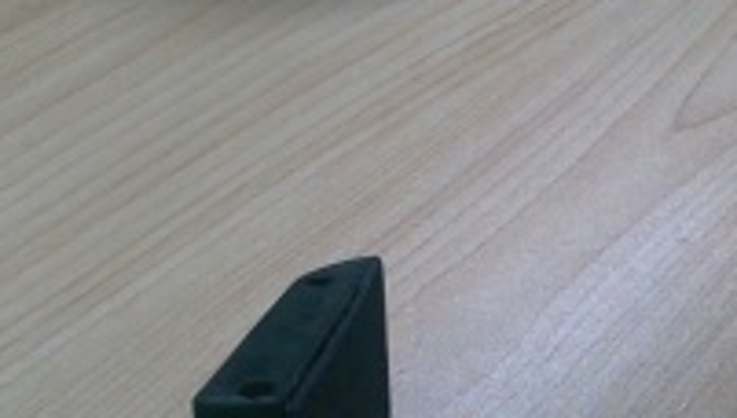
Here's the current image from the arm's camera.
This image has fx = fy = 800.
1. How much distance separates the camera from the spot at pixel (331,56)?
A. 0.09 m
B. 0.21 m
C. 0.14 m
B. 0.21 m
2. What depth does the camera see the spot at pixel (522,27) at?
A. 0.21 m
B. 0.11 m
C. 0.37 m
D. 0.67 m
A. 0.21 m
3. The spot at pixel (412,229) closer than 0.3 m to the lens?
A. Yes
B. No
A. Yes
4. Camera-to-spot at pixel (724,5) range?
A. 0.62 m
B. 0.35 m
C. 0.20 m
C. 0.20 m
5. Could you figure out which of the spot at pixel (368,188) and the spot at pixel (229,42) is farther away?
A. the spot at pixel (368,188)
B. the spot at pixel (229,42)
B. the spot at pixel (229,42)
6. Say the depth of the spot at pixel (456,122).
A. 0.34 m
B. 0.18 m
B. 0.18 m
7. The spot at pixel (724,5) from the spot at pixel (412,229), distance?
A. 0.11 m
B. 0.06 m
A. 0.11 m
8. How long would a straight line from the spot at pixel (456,122) to the spot at pixel (331,56) be?
A. 0.17 m
B. 0.09 m
C. 0.02 m
D. 0.04 m
D. 0.04 m
